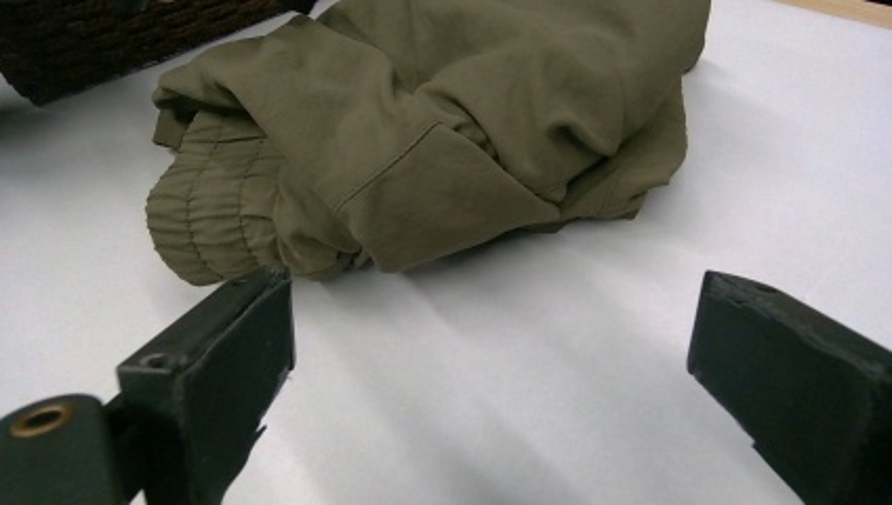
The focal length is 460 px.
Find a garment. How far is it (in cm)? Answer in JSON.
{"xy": [413, 127], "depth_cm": 14.3}
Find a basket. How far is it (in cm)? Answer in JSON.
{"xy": [76, 43], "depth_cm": 29.6}
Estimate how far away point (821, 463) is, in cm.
6.4
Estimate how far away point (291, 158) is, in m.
0.146
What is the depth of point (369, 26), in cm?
19.4
